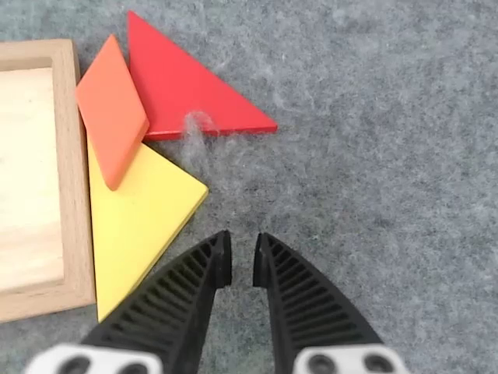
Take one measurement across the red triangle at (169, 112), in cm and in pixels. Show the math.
True size ≈ 4.5 cm
Opposite edges: (149, 139), (204, 68)
Size in pixels = √((204 − 149)² + (139 − 68)²) = 90 px
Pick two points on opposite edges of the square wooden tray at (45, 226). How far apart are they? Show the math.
True size ≈ 12.0 cm
Opposite edges: (47, 40), (47, 312)
Size in pixels = 312 − 40 = 272 px
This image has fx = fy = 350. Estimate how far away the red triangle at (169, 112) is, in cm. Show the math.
Distance from the camera = focal length × true size / size in pixels = 350 × 4.5 / 90 = 17.5 cm
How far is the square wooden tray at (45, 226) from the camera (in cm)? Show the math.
Distance from the camera = focal length × true size / size in pixels = 350 × 12.0 / 272 = 15.4 cm
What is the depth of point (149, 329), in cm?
8.4
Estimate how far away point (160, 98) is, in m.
0.165
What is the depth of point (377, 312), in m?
0.158
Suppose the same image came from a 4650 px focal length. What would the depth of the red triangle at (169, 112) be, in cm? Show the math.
Distance from the camera = focal length × true size / size in pixels = 4650 × 4.5 / 90 = 232.5 cm
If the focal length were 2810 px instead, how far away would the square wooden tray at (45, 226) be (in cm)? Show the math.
Distance from the camera = focal length × true size / size in pixels = 2810 × 12.0 / 272 = 124.0 cm
